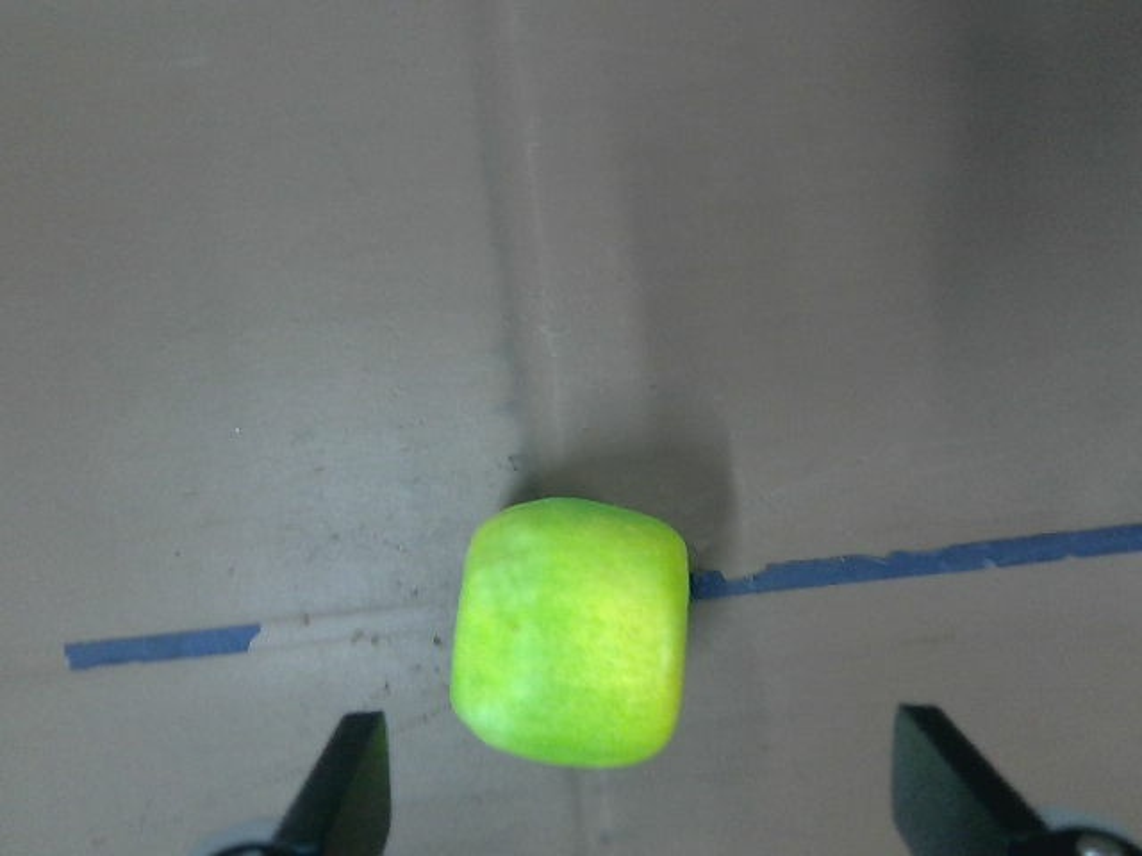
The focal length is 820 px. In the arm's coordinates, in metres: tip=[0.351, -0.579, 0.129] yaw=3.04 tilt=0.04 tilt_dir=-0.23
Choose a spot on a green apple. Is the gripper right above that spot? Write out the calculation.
Green apple: pixel (568, 651)
Going straight down, the gripper lands at: (628, 620)
Error right in the image ≈ -0.016 m
Error up in the image ≈ -0.008 m
Image right, in the arm's axes = (cos(yaw), sin(yaw)) = (cos(3.04), sin(3.04)) = (-0.995, 0.101)
Image up, in the arm's axes = (-sin(yaw), cos(yaw)) = (-0.101, -0.995)
Move = error right × image right + error up × image up = -0.016 × (-0.995, 0.101) + (-0.008) × (-0.101, -0.995) = (0.017, 0.006) m
Target = tip + move = (0.351, -0.579) + (0.017, 0.006) = (0.368, -0.573) m
Length of the move = √(0.017² + 0.006²) = 0.018 m
Lined up (within 0.02 m)? 0.018 < 0.02, so yes
